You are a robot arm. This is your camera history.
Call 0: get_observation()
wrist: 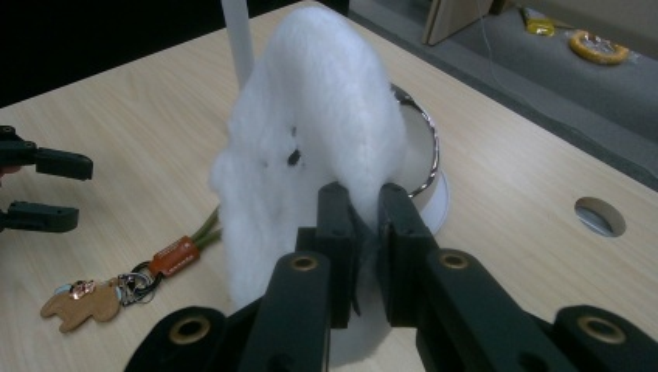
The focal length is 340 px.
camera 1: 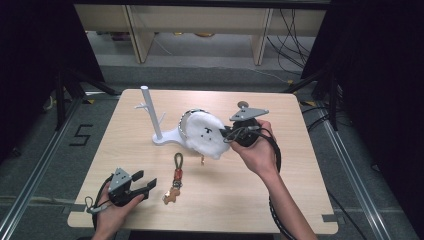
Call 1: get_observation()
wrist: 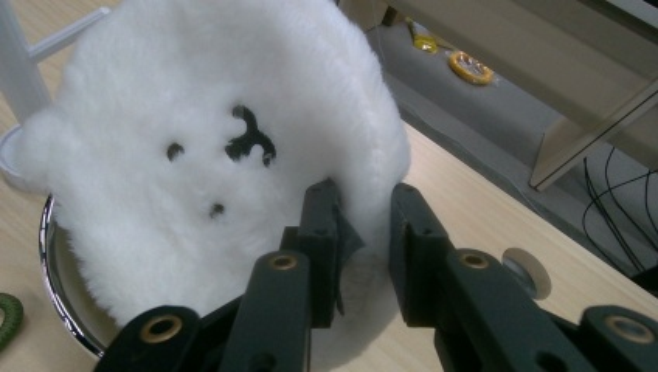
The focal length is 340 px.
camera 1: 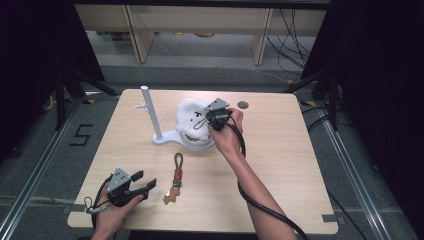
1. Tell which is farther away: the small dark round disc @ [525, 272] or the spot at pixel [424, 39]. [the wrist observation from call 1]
Farther: the spot at pixel [424, 39]
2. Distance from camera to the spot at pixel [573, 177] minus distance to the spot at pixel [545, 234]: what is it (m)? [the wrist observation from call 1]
1.445 m more distance.
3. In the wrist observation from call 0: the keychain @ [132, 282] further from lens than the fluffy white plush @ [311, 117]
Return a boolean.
true
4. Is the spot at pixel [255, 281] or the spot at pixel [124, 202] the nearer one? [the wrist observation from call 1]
That's the spot at pixel [255, 281].
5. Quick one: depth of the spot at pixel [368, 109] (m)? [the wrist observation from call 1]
Somewhere near 0.083 m.
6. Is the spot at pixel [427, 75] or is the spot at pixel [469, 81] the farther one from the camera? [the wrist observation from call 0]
The spot at pixel [469, 81] is deeper.
